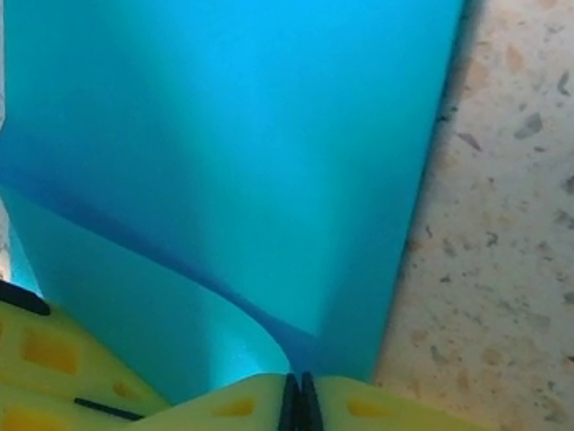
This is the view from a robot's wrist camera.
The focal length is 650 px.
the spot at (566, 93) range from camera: 68 mm
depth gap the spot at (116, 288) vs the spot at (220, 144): 24 mm
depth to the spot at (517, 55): 70 mm
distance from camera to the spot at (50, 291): 132 mm
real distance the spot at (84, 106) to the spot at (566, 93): 84 mm
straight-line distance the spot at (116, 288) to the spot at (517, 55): 84 mm
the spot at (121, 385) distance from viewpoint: 115 mm
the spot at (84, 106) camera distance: 117 mm
